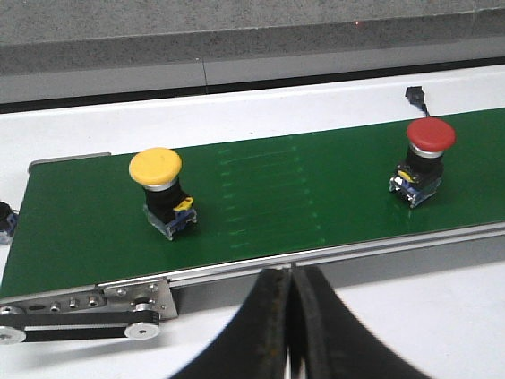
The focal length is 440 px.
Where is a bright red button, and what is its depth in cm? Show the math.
Pixel: (431, 133)
Edge pixels: (406, 134), (455, 134)
Span in the image = 455 - 406 = 49 px
Physical span ≈ 3.8 cm
Distance = focal length * physical span / span in the image = 440 * 3.8 / 49 = 34.1 cm
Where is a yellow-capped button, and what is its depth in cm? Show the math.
Pixel: (156, 166)
Edge pixels: (129, 166), (181, 166)
Span in the image = 181 - 129 = 52 px
Physical span ≈ 3.8 cm
Distance = focal length * physical span / span in the image = 440 * 3.8 / 52 = 32.2 cm
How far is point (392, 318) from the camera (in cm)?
40.4
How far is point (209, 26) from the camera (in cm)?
55.5
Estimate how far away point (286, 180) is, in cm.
42.0
